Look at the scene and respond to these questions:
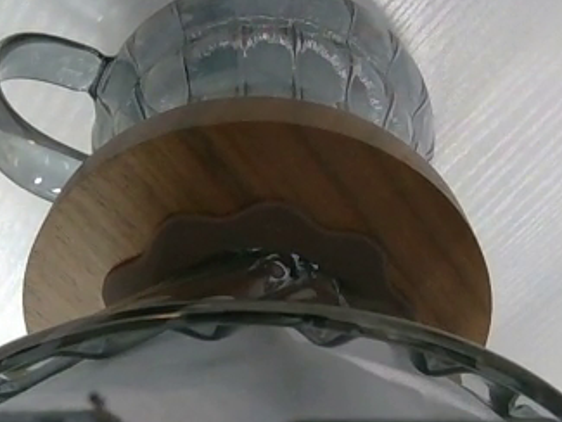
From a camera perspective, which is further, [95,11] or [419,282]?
[95,11]

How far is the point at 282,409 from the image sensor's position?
0.262 ft

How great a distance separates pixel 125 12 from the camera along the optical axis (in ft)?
0.71

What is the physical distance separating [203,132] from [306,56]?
0.06 meters

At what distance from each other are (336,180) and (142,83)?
0.08 metres

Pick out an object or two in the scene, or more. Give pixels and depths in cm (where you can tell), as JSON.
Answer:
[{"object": "curved glass handle", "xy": [14, 115]}, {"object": "wooden collar", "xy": [258, 208], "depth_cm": 13.1}, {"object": "coffee filter", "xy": [187, 390], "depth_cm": 8.6}]

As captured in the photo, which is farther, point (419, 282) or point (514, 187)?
point (514, 187)

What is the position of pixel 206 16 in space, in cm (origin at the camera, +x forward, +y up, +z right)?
(19.3, 5.6, -2.1)

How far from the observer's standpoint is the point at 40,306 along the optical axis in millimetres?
148

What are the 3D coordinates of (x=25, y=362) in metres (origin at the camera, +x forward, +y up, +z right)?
(0.097, -0.022, -0.038)

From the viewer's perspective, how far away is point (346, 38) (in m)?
0.19

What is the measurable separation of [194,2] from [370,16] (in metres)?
0.06

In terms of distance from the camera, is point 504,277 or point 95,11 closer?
point 95,11

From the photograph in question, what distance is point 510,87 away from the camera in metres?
0.23

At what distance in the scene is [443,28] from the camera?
22.3 centimetres

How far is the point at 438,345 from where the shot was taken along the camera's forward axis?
0.293 ft

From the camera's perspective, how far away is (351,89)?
178 mm
